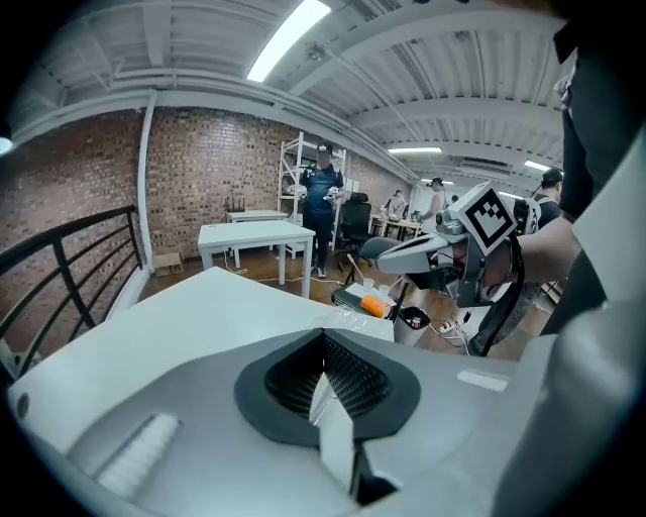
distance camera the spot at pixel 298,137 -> 239.9 centimetres
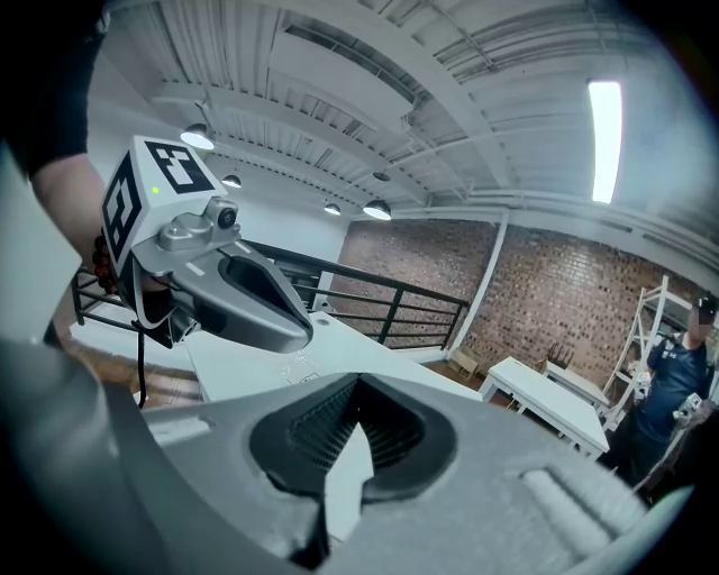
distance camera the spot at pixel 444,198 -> 298.9 centimetres
